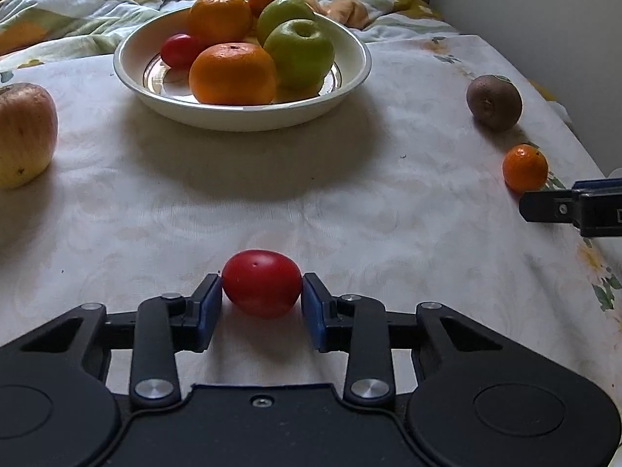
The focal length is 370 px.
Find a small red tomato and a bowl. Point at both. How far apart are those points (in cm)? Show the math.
Small red tomato: at (262, 282), depth ≈ 13.9 cm
Bowl: at (242, 113), depth ≈ 20.2 cm
Difference in the image plane ≈ 8.1 cm
Depth difference = 20.2 − 13.9 = 6.3 cm
Distance = √(difference in the image plane² + depth difference²) = √(8.1² + 6.3²) = 10.3 cm
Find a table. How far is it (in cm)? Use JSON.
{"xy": [311, 201], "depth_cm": 20.4}
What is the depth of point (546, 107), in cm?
28.7
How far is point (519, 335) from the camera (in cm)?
14.9
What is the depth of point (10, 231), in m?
0.18
